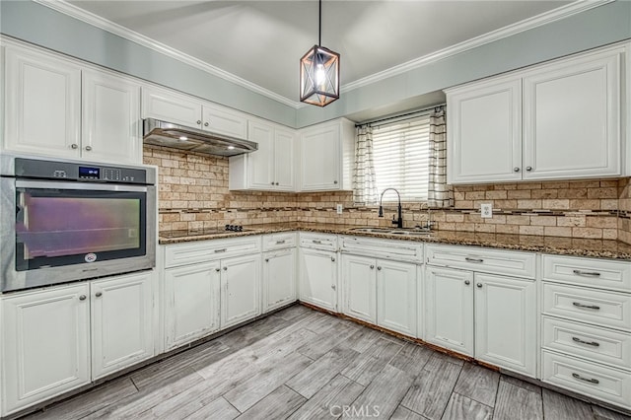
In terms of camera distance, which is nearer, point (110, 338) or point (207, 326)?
point (110, 338)

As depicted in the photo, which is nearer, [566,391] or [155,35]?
[566,391]

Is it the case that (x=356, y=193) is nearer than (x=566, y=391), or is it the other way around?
(x=566, y=391)

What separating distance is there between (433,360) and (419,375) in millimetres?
253

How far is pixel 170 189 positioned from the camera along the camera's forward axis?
8.84ft

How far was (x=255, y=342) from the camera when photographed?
2355 millimetres

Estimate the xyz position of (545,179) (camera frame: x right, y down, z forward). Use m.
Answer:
(1.72, -0.22, 2.01)

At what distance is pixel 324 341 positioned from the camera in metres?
2.38

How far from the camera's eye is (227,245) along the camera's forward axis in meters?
2.51

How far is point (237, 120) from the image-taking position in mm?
2934

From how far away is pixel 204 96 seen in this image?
104 inches

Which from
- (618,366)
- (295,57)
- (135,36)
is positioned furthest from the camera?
(295,57)

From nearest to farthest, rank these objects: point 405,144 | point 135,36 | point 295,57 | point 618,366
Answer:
1. point 618,366
2. point 135,36
3. point 295,57
4. point 405,144

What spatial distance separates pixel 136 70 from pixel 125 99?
27 centimetres

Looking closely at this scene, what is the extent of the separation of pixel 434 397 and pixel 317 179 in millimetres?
2474

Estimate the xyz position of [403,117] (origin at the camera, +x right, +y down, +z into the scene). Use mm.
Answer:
(1013, -1058, 3082)

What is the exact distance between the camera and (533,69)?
204 centimetres

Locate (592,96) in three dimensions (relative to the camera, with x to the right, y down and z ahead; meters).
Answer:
(1.90, -0.78, 1.84)

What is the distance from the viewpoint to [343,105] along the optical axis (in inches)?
124

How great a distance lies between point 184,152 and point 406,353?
2836 mm

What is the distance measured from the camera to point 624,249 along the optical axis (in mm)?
1627

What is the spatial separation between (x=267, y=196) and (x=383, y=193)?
5.16 ft

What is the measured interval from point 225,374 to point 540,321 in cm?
218
